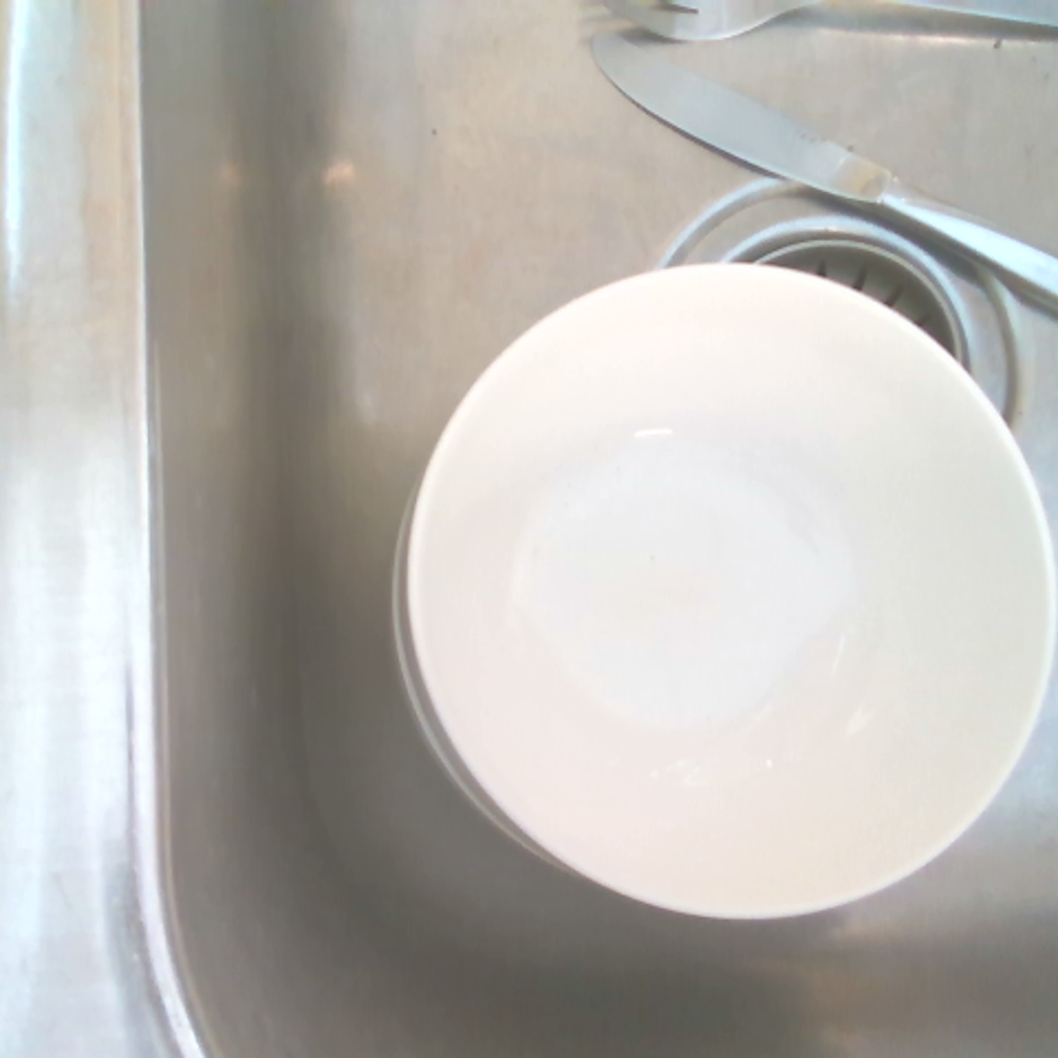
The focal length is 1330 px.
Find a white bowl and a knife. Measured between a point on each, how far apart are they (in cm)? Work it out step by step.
White bowl: at (728, 578), depth ≈ 34.3 cm
Knife: at (708, 111), depth ≈ 41.5 cm
Gap in the image plane ≈ 14.2 cm
Depth gap = 41.5 - 34.3 = 7.2 cm
Straight-line distance = √(gap in the image plane² + depth gap²) = √(14.2² + 7.2²) = 15.9 cm
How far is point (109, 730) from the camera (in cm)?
20.9
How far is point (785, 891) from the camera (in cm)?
30.2
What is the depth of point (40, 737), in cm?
20.8
